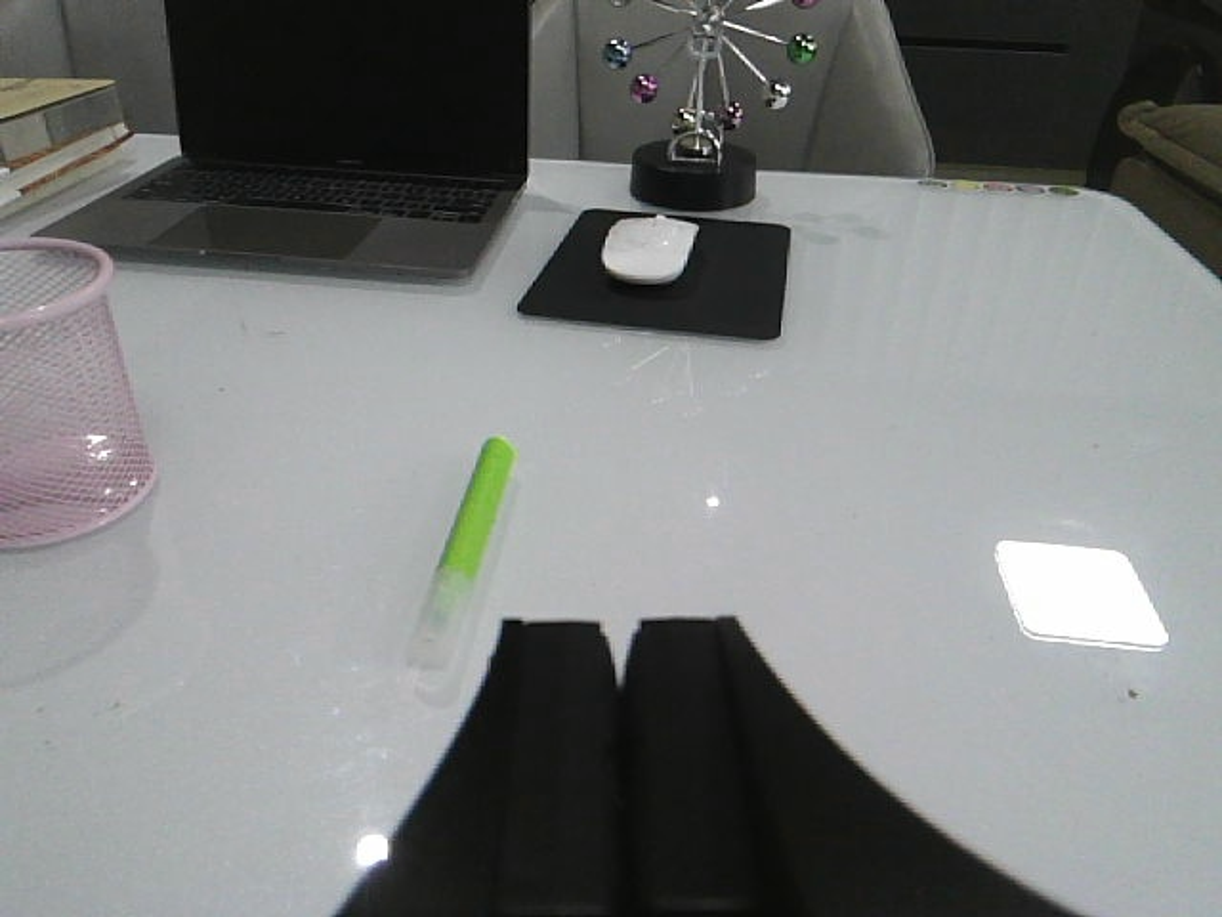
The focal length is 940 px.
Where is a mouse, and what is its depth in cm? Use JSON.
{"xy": [646, 249], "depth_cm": 62.2}
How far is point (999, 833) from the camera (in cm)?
28.1
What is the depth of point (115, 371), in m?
0.385
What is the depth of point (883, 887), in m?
0.069
